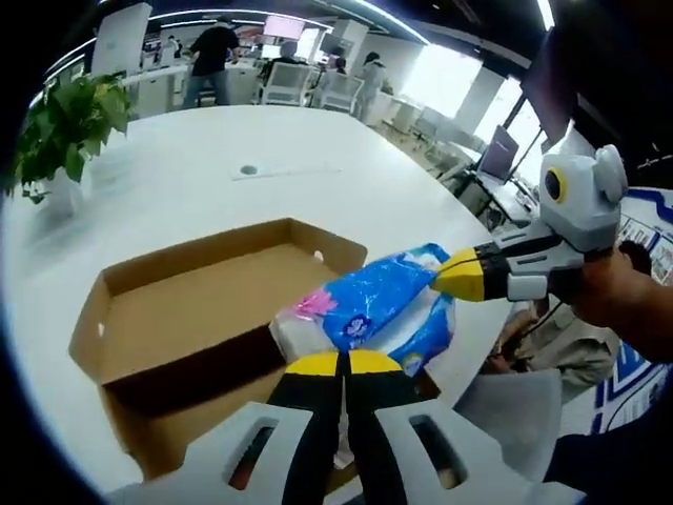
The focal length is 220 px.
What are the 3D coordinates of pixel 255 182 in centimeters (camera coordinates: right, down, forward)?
(-19.1, -14.4, 42.7)

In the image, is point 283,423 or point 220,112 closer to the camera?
point 283,423

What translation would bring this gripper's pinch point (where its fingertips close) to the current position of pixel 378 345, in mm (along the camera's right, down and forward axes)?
(22, 6, -2)

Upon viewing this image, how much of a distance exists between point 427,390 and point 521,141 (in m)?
4.653

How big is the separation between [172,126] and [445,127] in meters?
4.383

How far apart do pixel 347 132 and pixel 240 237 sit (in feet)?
2.447

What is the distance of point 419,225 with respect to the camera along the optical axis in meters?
0.523

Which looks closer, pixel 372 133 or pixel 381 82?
pixel 372 133

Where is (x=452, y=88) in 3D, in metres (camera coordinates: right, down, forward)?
(2.258, -3.390, 3.324)

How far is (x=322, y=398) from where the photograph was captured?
6.4cm

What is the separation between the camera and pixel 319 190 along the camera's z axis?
1.560ft

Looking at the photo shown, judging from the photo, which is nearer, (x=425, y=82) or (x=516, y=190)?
(x=516, y=190)

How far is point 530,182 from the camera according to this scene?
9.579 feet

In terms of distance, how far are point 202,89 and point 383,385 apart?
3008mm

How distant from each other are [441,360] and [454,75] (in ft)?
17.264

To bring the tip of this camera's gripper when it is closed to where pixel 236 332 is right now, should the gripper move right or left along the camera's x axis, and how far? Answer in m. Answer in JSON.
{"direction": "left", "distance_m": 0.088}

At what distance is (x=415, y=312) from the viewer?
145 millimetres

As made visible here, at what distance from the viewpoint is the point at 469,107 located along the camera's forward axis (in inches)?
131.77

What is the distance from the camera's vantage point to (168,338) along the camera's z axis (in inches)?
5.42

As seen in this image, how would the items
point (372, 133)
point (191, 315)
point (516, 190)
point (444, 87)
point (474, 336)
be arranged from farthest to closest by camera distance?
point (444, 87) → point (516, 190) → point (372, 133) → point (474, 336) → point (191, 315)

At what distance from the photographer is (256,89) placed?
2062 mm

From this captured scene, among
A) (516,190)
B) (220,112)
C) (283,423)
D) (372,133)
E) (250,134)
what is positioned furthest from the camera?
(516,190)

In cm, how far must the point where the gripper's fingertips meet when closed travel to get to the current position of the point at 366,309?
2.2

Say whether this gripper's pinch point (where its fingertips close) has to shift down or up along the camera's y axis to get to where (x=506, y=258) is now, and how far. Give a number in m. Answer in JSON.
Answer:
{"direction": "up", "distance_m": 0.045}

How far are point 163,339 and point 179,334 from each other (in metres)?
0.018

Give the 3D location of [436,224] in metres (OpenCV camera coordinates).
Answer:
(0.248, -0.070, 0.562)

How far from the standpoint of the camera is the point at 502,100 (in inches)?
111.02
